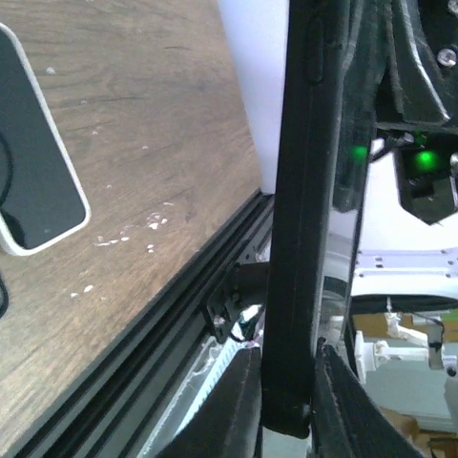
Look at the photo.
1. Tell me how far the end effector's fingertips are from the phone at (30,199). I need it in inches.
Approx. 9.8 inches
